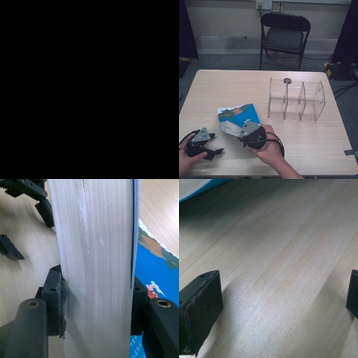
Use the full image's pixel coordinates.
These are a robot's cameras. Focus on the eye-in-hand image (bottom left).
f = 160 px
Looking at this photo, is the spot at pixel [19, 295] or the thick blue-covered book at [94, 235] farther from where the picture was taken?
The spot at pixel [19, 295].
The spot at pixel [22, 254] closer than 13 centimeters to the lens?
No.
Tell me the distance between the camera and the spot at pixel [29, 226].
25.1 centimeters.
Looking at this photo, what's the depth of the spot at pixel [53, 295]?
7.4 centimeters.
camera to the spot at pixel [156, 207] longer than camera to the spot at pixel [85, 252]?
Yes.
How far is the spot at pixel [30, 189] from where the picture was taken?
20.8 centimeters.
